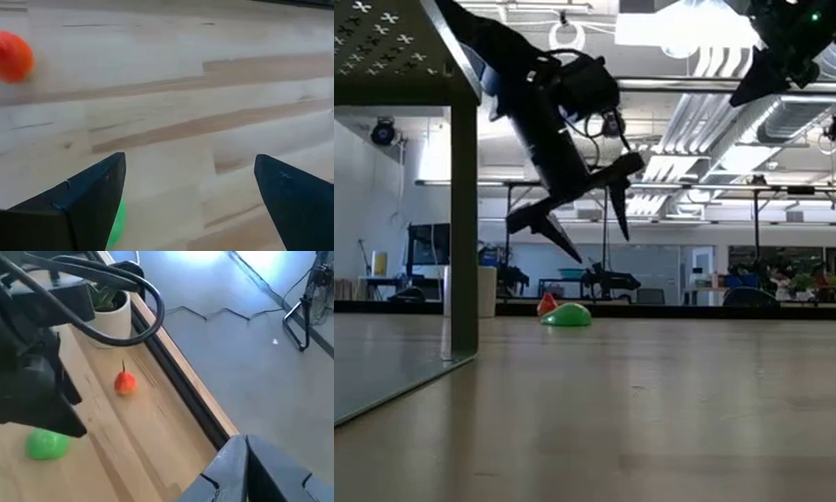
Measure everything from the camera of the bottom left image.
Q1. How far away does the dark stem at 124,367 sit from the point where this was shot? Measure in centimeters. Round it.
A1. About 50 cm.

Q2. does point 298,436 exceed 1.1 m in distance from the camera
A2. Yes

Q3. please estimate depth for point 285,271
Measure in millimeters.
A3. I'd estimate 2337 mm.

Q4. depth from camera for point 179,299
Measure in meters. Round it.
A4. Depth: 2.03 m.

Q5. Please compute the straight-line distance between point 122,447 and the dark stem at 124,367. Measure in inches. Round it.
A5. Roughly 5 in.

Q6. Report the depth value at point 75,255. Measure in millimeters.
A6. It's 700 mm away.

